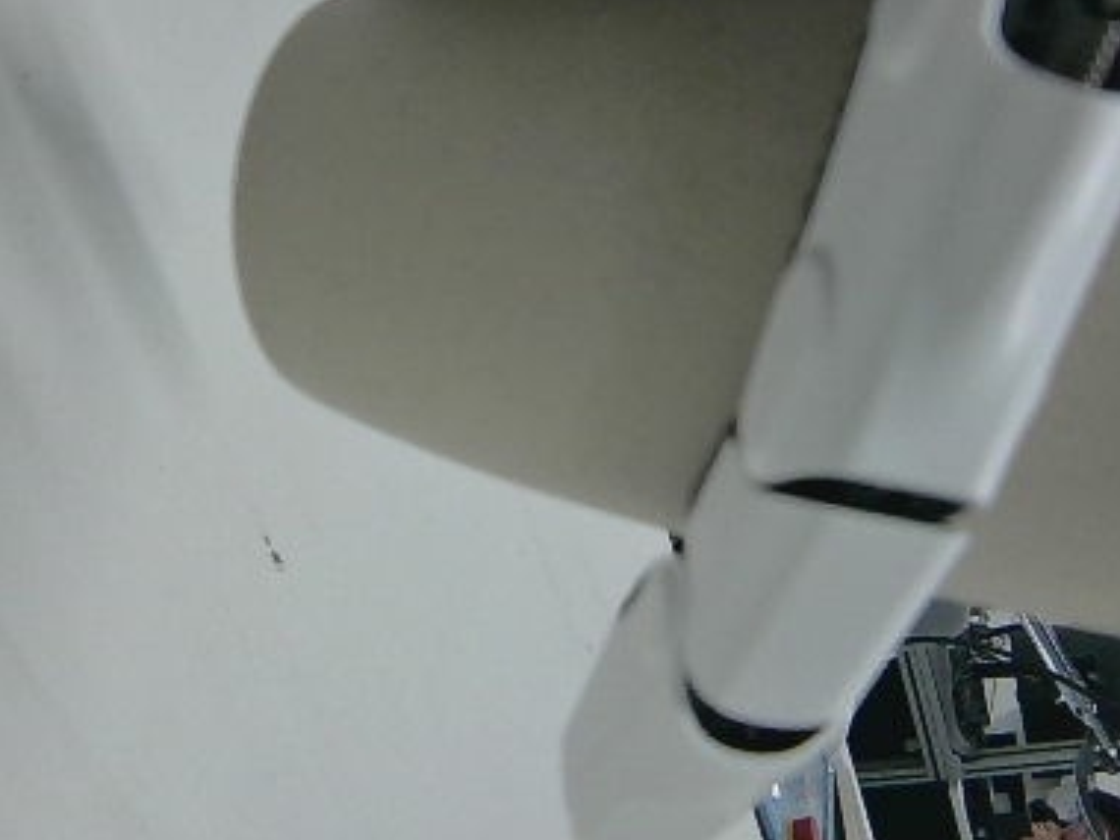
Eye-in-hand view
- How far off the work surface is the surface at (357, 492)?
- 0.000 m
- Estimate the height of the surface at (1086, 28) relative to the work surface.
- 0.187 m
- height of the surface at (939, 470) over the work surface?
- 0.174 m
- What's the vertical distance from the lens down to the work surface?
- 0.180 m
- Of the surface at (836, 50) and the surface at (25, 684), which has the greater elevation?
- the surface at (836, 50)
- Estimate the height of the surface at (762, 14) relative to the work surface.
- 0.167 m
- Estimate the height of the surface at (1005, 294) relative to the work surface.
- 0.180 m
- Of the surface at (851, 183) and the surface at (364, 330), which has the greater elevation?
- the surface at (851, 183)
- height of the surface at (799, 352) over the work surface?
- 0.168 m
